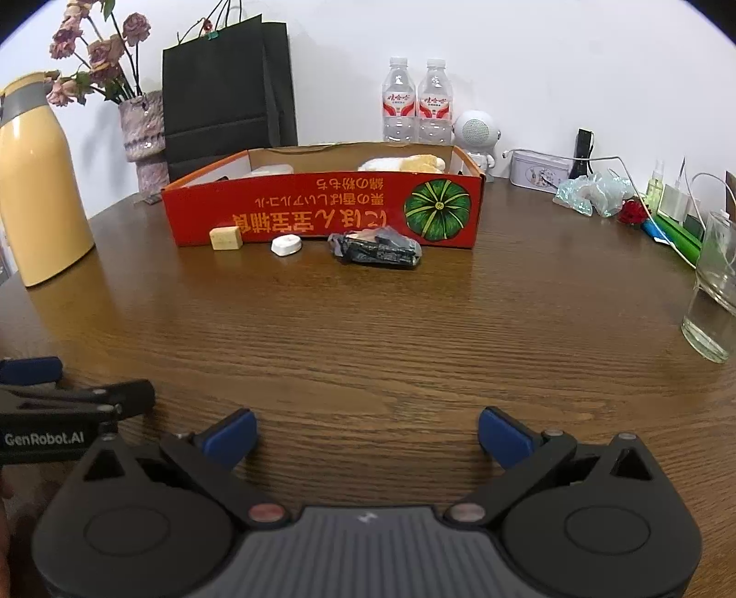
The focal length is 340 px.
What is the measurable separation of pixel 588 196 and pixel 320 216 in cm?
40.3

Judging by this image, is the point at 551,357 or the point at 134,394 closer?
the point at 134,394

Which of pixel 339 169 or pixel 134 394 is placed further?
pixel 339 169

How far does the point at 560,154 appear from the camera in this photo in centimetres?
51.7

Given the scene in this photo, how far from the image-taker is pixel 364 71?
19.53 inches

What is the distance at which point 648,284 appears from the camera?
0.846 feet

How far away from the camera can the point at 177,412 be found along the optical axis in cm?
15.8

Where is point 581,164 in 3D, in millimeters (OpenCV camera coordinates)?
(406, -310, 496)

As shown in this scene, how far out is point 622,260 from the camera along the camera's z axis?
11.64 inches

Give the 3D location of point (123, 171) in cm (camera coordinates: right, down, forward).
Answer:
(-63.5, -41.5, 66.8)

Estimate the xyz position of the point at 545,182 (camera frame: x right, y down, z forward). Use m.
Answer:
(0.310, -0.253, 0.495)

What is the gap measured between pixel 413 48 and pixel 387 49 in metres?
0.05

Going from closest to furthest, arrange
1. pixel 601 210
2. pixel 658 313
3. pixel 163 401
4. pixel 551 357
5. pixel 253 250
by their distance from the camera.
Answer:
pixel 163 401 < pixel 551 357 < pixel 658 313 < pixel 253 250 < pixel 601 210

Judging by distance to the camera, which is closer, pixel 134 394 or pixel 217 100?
pixel 134 394

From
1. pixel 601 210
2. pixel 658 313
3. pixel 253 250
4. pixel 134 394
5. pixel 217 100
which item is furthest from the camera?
pixel 217 100

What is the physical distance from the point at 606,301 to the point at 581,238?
0.473 feet

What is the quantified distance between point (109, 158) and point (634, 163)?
1249 millimetres

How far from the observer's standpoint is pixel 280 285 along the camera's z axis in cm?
25.4

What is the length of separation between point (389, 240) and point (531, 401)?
0.550 feet

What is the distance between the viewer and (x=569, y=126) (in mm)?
477

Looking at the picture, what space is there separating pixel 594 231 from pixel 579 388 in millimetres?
308

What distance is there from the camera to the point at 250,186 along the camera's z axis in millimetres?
282

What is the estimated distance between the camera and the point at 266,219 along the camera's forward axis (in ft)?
0.99
